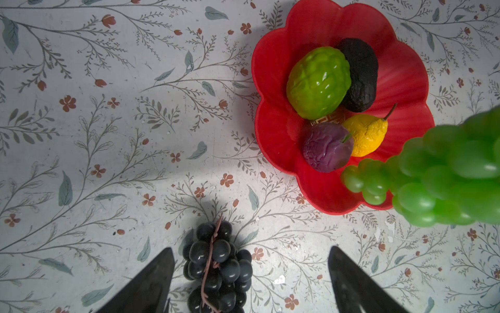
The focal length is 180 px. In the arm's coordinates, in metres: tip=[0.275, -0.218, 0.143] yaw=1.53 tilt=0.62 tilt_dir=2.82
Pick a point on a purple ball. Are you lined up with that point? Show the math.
Purple ball: pixel (327, 150)
Going straight down, the gripper lands at: (227, 214)
Error right in the picture ≈ 0.105 m
Error up in the picture ≈ 0.069 m
Picture right, in the arm's axes = (cos(yaw), sin(yaw)) = (cos(1.53), sin(1.53)) = (0.041, 0.999)
Picture up, in the arm's axes = (-sin(yaw), cos(yaw)) = (-0.999, 0.041)
Move = error right · picture right + error up · picture up = 0.105 · (0.041, 0.999) + 0.069 · (-0.999, 0.041) = (-0.065, 0.108) m
New position = tip + move = (0.275, -0.218) + (-0.065, 0.108) = (0.210, -0.110) m
Length of the move = √((-0.065)² + 0.108²) = 0.126 m
Lined up (within 0.02 m)? 0.126 ≥ 0.02, so no
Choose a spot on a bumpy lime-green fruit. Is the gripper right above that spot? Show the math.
Bumpy lime-green fruit: pixel (318, 84)
Going straight down, the gripper lands at: (227, 214)
Error right in the picture ≈ 0.090 m
Error up in the picture ≈ 0.134 m
Picture right, in the arm's axes = (cos(yaw), sin(yaw)) = (cos(1.53), sin(1.53)) = (0.041, 0.999)
Picture up, in the arm's axes = (-sin(yaw), cos(yaw)) = (-0.999, 0.041)
Move = error right · picture right + error up · picture up = 0.090 · (0.041, 0.999) + 0.134 · (-0.999, 0.041) = (-0.130, 0.095) m
New position = tip + move = (0.275, -0.218) + (-0.130, 0.095) = (0.145, -0.123) m
Length of the move = √((-0.130)² + 0.095²) = 0.161 m
Lined up (within 0.02 m)? 0.161 ≥ 0.02, so no
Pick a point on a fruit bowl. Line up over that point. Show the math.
Fruit bowl: pixel (320, 23)
Going straight down, the gripper lands at: (227, 214)
Error right in the picture ≈ 0.115 m
Error up in the picture ≈ 0.230 m
Picture right, in the arm's axes = (cos(yaw), sin(yaw)) = (cos(1.53), sin(1.53)) = (0.041, 0.999)
Picture up, in the arm's axes = (-sin(yaw), cos(yaw)) = (-0.999, 0.041)
Move = error right · picture right + error up · picture up = 0.115 · (0.041, 0.999) + 0.230 · (-0.999, 0.041) = (-0.225, 0.124) m
New position = tip + move = (0.275, -0.218) + (-0.225, 0.124) = (0.050, -0.094) m
Length of the move = √((-0.225)² + 0.124²) = 0.257 m
Already lined up (within 0.02 m)? 0.257 ≥ 0.02, so no
